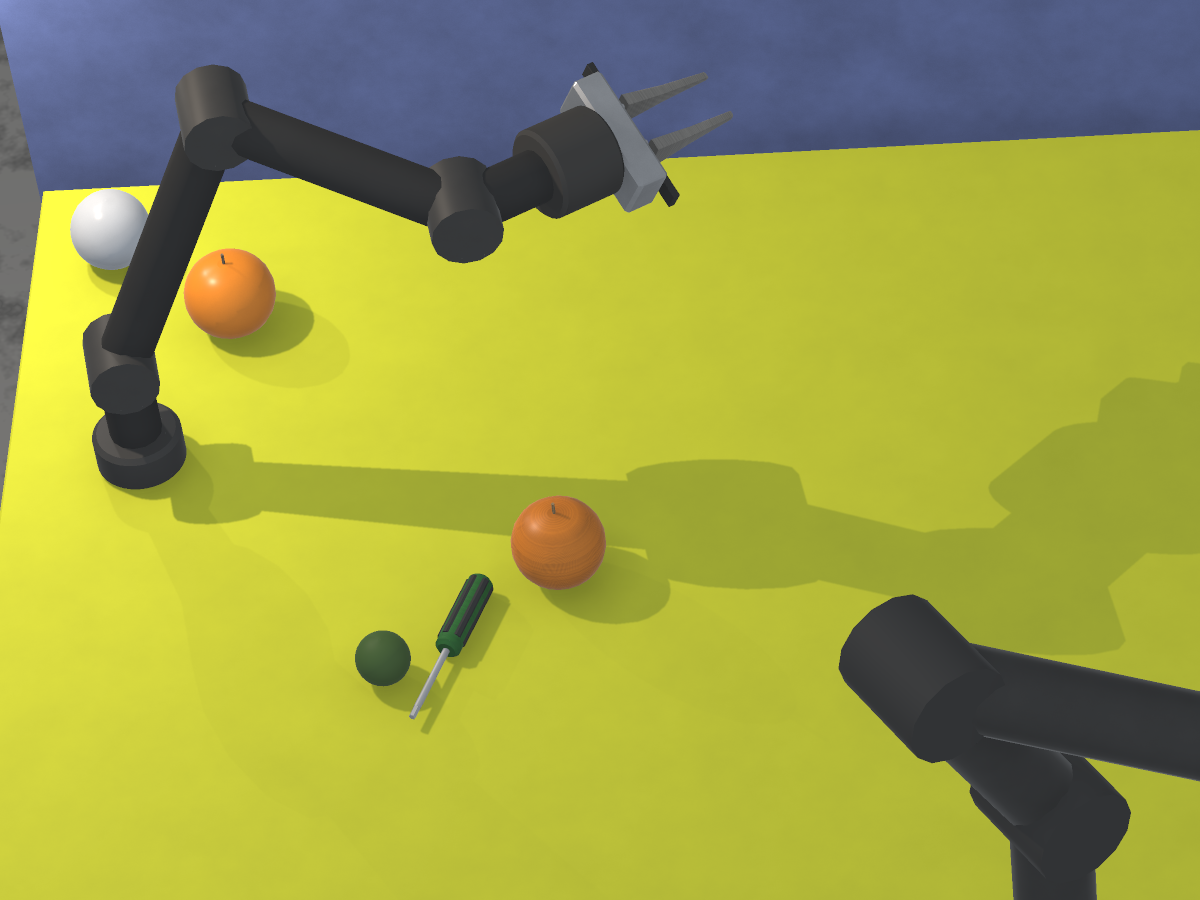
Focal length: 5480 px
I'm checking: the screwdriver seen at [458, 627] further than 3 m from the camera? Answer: Yep
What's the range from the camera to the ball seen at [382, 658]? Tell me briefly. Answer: Estimated at 4.17 m.
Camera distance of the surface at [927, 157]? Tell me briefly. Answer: 4.55 m.
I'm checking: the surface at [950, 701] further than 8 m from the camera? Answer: Nope
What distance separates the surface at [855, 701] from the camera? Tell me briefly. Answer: 4.14 m from the camera.
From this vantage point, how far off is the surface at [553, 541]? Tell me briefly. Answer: About 4.20 m from the camera.
